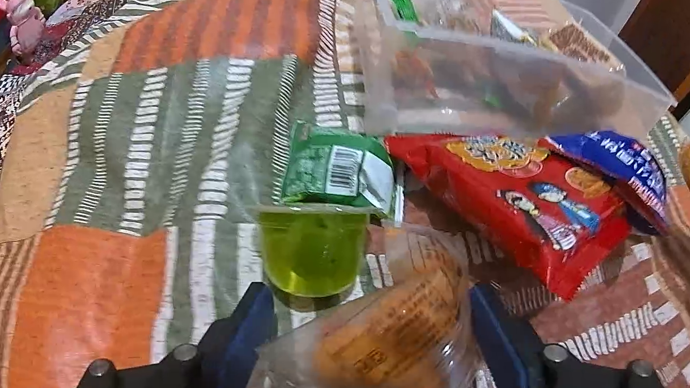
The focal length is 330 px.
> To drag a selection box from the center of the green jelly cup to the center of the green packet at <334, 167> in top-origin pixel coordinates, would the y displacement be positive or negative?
Negative.
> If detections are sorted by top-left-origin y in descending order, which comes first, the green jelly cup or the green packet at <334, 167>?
The green jelly cup.
